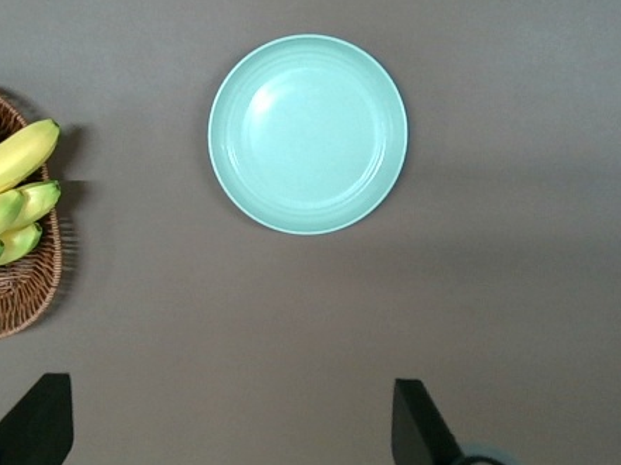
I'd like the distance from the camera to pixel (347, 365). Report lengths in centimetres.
62.7 cm
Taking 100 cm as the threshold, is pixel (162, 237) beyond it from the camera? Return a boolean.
false
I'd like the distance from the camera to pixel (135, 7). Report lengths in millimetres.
528 mm
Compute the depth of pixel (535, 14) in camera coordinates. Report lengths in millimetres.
548 mm
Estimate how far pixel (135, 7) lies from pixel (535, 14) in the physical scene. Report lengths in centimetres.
40.1 cm
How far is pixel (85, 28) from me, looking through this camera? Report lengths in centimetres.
53.1 cm
